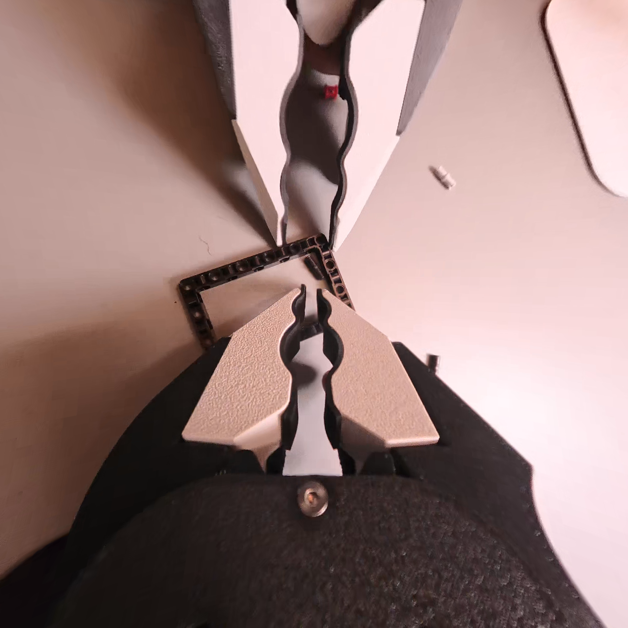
Q: Which has the larger depth value, point (32, 22) or point (228, 340)?
A: point (32, 22)
Q: Could you figure out which of point (10, 104) and point (414, 57) is farther away?
A: point (10, 104)
Q: Check which of point (22, 420) and point (563, 332) is farther from the camera.
A: point (563, 332)
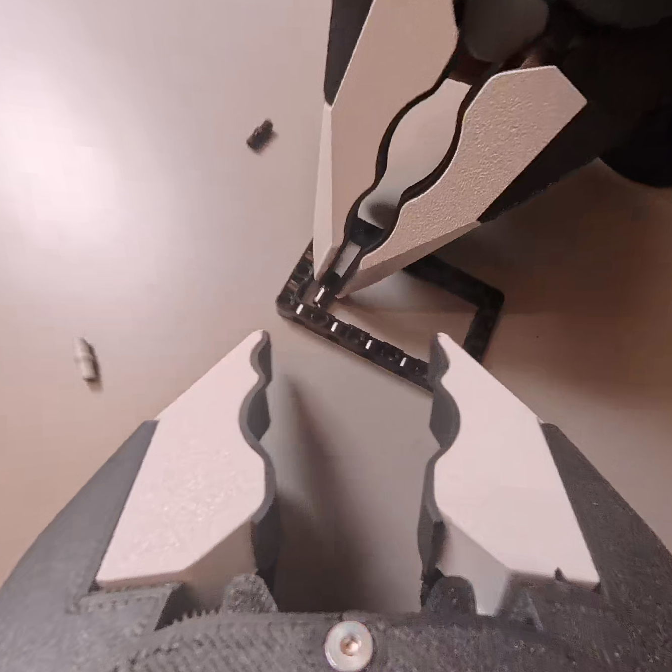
Q: Which has the larger depth value, point (524, 648) or point (576, 435)?
A: point (576, 435)
Q: Could you figure out which of point (214, 640) and point (417, 134) is farther away?
A: point (417, 134)
Q: Check which of point (405, 531) and point (199, 207) is farther from the camera.
A: point (199, 207)
